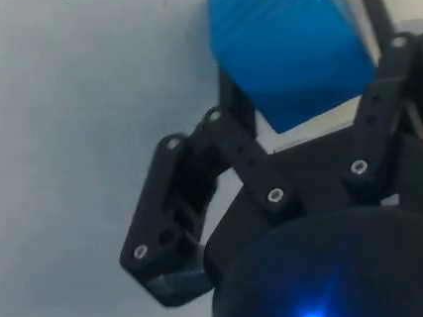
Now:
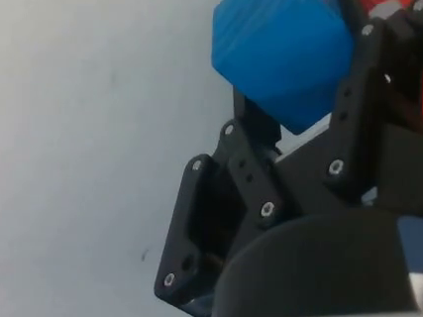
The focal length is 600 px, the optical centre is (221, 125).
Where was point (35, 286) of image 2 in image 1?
[77, 302]
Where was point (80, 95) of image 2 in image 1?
hidden
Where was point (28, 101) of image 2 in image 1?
hidden
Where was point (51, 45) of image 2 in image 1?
hidden
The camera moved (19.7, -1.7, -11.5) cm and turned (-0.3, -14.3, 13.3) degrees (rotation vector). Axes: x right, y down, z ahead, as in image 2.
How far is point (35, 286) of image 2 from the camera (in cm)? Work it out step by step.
Match in image 1: (77, 302)
Lens distortion: small
With the camera's turn undone = (77, 302) rotated by (0.3, 14.3, -13.3) degrees = (271, 306)
Shift in x = 271 - 35 = 236 px
Pixels from centre = 271 - 221 = 50 px
Depth = (focal length · move right - pixels from centre · move ahead) / shift = (600 · 19.7 - 50 · (-11.5)) / 236 = (11820 - (-575)) / 236 = 12395 / 236 = 52.5 cm
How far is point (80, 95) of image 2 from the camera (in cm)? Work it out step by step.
Match in image 1: hidden, so can't triangulate
Estimated depth ≈ 39.4 cm
